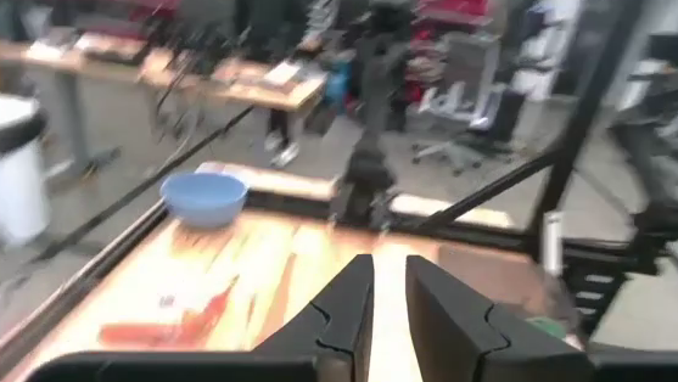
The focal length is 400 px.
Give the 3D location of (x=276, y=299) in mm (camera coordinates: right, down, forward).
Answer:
(-91, 162, 583)

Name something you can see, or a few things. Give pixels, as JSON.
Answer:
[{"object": "blue bowl", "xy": [203, 197]}]

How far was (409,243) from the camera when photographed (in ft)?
2.511

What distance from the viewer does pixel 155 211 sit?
28.68 inches

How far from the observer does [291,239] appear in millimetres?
732

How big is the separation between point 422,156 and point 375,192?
2.874 meters

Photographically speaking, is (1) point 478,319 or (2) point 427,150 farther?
(2) point 427,150

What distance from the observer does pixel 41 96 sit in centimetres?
271.7

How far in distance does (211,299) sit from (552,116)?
13.449 ft

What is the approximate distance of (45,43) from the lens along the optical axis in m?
2.105

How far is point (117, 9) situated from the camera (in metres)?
3.684

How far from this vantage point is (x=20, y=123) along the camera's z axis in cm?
166.5

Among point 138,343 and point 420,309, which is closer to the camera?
point 420,309

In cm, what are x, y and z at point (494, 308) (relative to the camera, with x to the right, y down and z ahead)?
(2.9, 2.2, 7.1)

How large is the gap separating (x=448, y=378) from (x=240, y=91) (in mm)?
1915

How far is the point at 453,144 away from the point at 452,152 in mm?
212

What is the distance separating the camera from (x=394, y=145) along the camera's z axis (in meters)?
3.755
